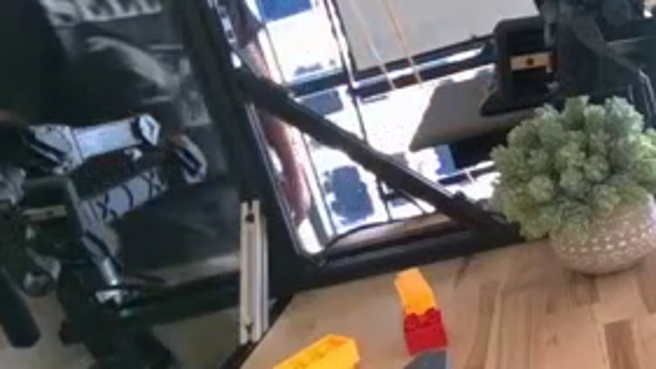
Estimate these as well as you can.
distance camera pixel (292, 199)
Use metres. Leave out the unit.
0.817

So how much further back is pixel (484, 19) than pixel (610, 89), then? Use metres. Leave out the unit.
2.595

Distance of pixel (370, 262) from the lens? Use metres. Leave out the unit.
0.791

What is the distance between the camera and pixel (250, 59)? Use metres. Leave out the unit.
0.798

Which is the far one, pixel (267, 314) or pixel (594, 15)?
pixel (267, 314)

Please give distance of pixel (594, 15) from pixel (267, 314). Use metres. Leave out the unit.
0.413

